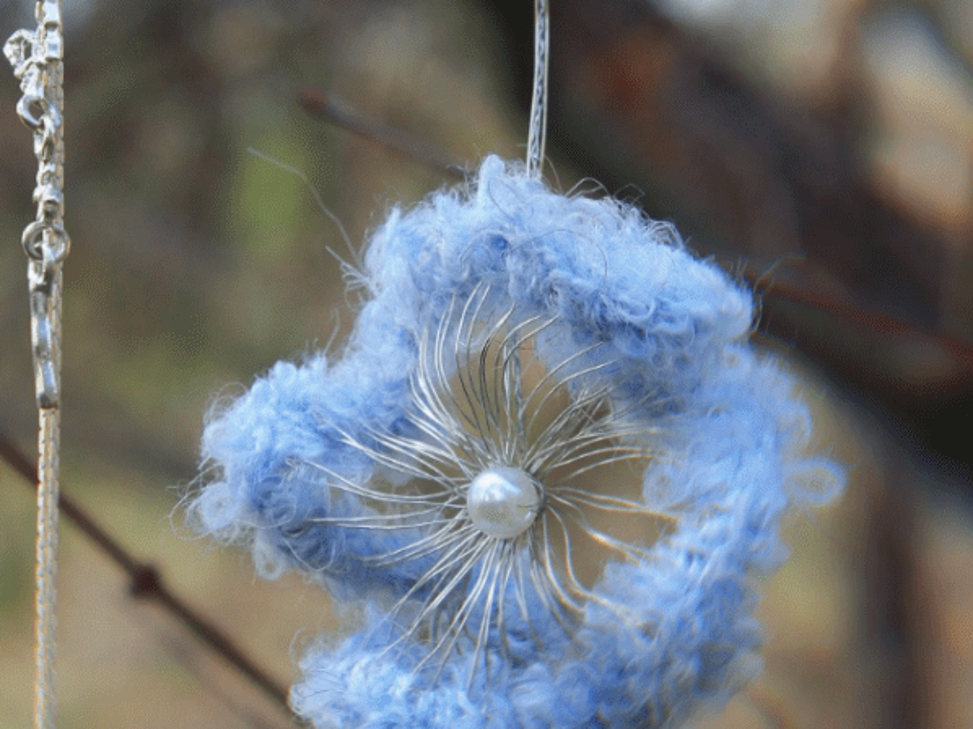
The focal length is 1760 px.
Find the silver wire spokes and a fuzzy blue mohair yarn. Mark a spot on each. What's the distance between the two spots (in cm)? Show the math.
Silver wire spokes: pixel (516, 456), depth ≈ 16.6 cm
Fuzzy blue mohair yarn: pixel (570, 469), depth ≈ 17.1 cm
Gap in the image plane ≈ 0.6 cm
Depth gap = 17.1 − 16.6 = 0.5 cm
Distance = √(gap in the image plane² + depth gap²) = √(0.6² + 0.5²) = 0.8 cm
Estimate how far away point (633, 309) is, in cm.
15.3
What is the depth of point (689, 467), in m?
0.155
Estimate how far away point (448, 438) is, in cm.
16.9
